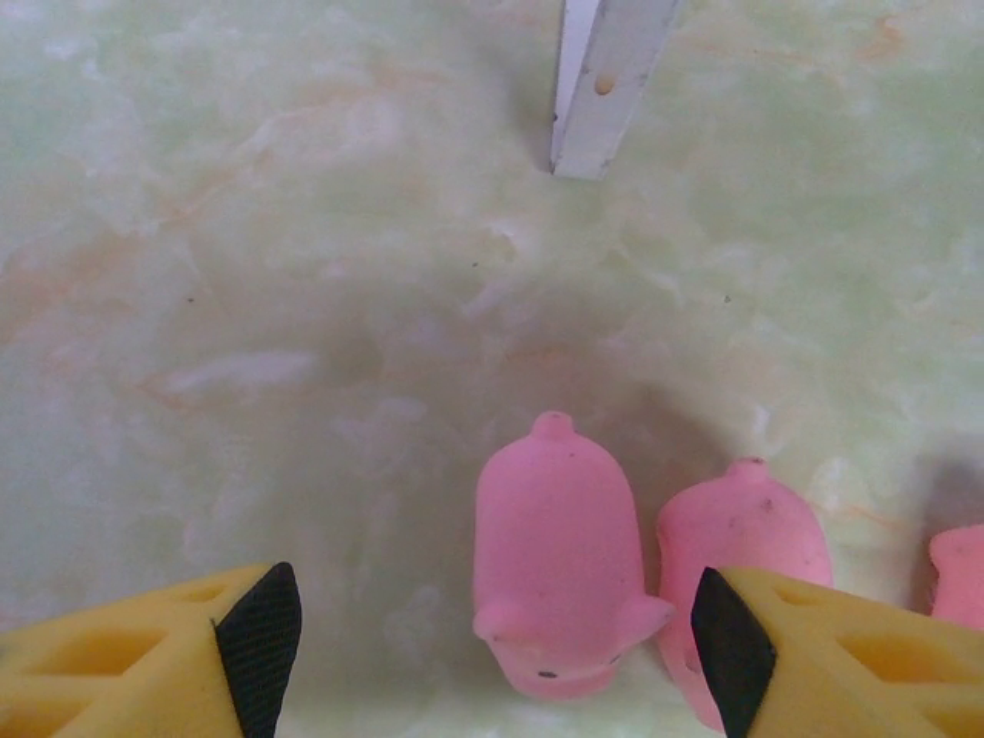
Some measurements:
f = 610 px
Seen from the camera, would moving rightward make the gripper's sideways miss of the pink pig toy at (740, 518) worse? no
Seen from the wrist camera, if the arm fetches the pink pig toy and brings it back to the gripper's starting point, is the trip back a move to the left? yes
